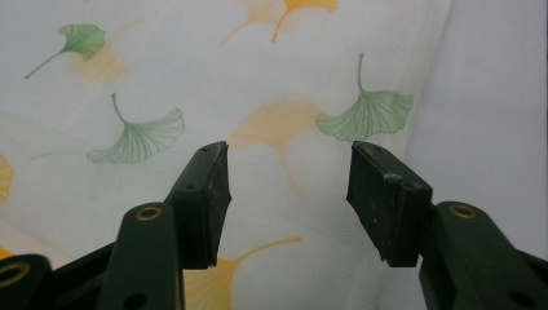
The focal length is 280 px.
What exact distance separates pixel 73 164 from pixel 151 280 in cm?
14.9

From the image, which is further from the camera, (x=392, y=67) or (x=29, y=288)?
(x=392, y=67)

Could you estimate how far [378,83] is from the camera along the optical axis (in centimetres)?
15.8

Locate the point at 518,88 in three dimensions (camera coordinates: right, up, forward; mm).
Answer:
(129, 35, 146)

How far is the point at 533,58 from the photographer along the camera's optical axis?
15.2 cm

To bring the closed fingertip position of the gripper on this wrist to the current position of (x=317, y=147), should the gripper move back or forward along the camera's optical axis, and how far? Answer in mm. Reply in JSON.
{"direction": "forward", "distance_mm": 34}

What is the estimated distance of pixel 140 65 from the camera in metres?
0.192

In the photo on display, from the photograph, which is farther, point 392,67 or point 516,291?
point 392,67

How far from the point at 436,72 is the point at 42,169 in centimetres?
23.4

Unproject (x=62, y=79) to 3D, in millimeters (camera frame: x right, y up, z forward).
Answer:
(-149, 53, 197)

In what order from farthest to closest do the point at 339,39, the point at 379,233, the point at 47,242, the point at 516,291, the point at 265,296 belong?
the point at 339,39
the point at 47,242
the point at 265,296
the point at 379,233
the point at 516,291

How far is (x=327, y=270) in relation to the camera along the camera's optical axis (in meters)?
0.120

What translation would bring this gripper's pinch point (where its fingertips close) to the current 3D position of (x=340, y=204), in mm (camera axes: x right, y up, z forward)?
(23, -17, 19)

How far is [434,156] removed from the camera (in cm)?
13.7

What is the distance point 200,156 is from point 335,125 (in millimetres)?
85

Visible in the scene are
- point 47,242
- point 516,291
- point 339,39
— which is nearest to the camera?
point 516,291

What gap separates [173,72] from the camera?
185 mm

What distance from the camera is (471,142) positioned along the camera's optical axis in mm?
137

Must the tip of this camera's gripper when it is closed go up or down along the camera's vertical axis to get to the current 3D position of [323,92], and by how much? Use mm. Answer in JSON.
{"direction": "up", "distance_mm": 42}

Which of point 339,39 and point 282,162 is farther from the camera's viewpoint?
point 339,39

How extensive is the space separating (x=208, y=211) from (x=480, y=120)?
0.472ft

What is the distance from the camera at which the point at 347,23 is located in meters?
0.182

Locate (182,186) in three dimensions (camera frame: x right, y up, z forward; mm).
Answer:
(-23, -8, 72)

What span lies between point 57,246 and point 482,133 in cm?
22.1

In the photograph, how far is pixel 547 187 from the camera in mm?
124

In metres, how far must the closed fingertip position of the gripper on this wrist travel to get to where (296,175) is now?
0.029
